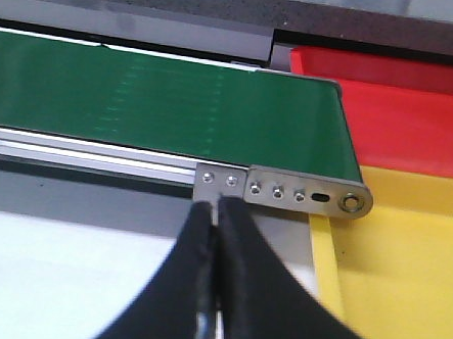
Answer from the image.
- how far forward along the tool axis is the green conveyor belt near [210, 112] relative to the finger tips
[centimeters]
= 25.4
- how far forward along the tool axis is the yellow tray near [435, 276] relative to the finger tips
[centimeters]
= 18.8
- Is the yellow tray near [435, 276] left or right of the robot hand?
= right
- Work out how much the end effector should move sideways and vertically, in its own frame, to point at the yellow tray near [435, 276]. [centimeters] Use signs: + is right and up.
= [14.9, -16.4]
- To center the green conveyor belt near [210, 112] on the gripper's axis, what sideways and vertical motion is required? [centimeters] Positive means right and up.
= [-0.7, -7.0]
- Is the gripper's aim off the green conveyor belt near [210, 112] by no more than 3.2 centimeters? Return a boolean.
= false
